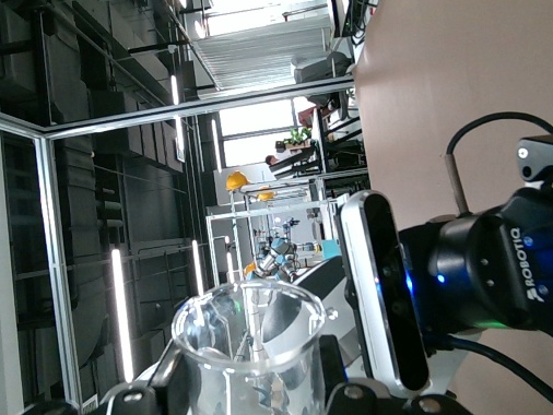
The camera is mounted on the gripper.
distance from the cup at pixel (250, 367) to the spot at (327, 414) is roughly 3.3 cm
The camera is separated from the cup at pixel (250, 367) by 12.9 cm.
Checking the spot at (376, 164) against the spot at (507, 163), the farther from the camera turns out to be the spot at (376, 164).
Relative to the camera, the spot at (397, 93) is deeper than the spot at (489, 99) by 45.2 cm.
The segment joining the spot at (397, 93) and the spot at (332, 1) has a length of 59.3 cm.
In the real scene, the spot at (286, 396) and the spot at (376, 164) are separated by 128.3 cm, point to point.
